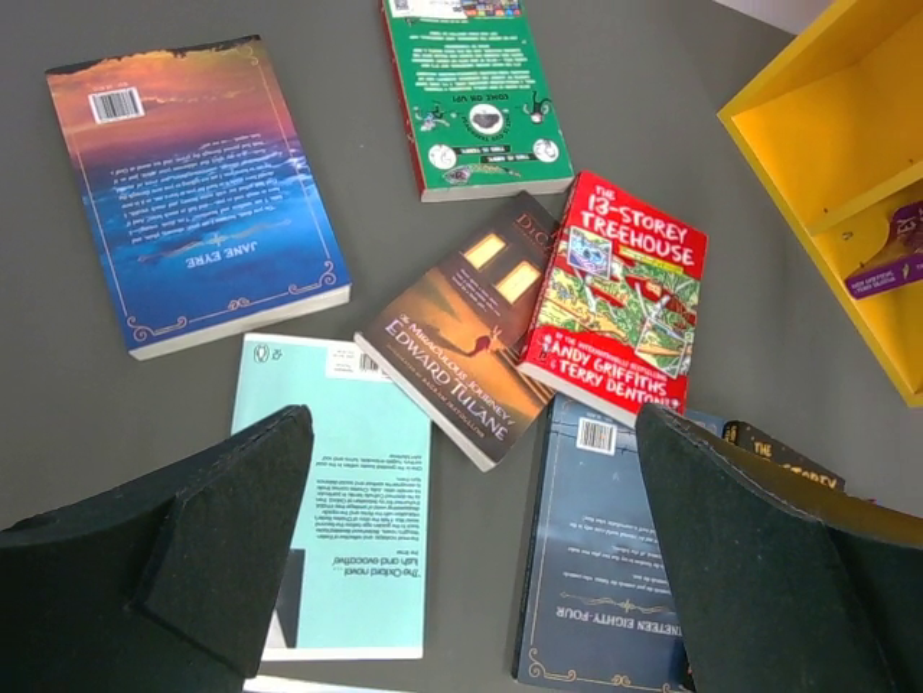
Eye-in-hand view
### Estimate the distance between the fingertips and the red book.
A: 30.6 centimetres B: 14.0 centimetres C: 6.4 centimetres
A

